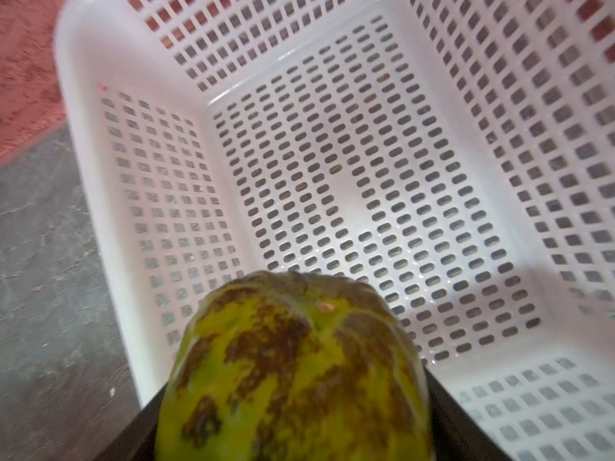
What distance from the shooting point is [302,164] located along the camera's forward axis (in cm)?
22.0

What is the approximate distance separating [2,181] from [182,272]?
13.12 inches

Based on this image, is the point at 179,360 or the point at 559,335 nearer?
the point at 179,360

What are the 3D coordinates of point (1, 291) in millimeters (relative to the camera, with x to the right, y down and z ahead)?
(-356, 67, 284)

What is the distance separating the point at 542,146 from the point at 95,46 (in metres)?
0.28

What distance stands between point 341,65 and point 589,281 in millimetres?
216

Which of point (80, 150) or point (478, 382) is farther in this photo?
point (478, 382)

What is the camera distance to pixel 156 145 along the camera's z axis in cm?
18.1

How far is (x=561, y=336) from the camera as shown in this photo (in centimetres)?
18.0

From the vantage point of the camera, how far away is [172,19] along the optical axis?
0.575 feet

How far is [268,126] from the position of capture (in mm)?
228

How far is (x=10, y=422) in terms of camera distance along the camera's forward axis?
269 millimetres

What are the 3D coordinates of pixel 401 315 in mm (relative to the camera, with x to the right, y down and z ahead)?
(70, 60, 200)

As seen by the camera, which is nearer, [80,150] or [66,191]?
[80,150]

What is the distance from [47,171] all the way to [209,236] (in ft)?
0.83

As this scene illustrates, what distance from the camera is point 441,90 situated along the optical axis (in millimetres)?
200

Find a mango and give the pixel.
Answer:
[290,379]

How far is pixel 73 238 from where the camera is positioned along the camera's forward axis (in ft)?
0.89
